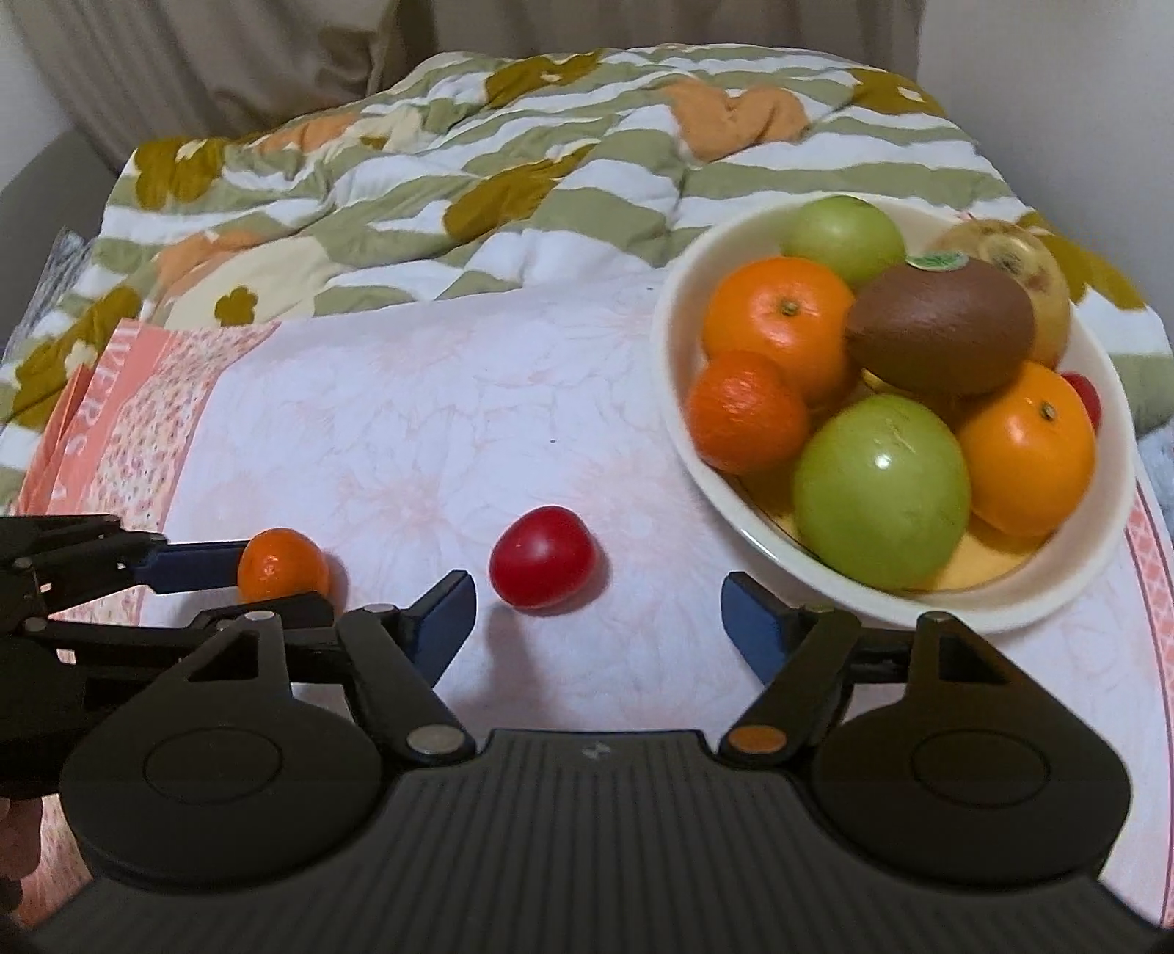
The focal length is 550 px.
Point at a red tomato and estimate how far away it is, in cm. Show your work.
Location: (544, 558)
Opposite edges: (495, 590), (587, 529)
Apparent size = sqrt((587 - 495)^2 + (590 - 529)^2) = 110 px
Physical size ≈ 3.5 cm
Depth = focal length * physical size / apparent size = 550 * 3.5 / 110 = 17.5 cm
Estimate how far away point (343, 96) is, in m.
0.996
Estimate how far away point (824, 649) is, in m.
0.078
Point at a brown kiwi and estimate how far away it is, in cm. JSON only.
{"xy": [943, 323], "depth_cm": 12.4}
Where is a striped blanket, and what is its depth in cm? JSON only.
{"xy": [486, 173], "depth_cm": 67.3}
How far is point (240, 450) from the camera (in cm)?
23.6
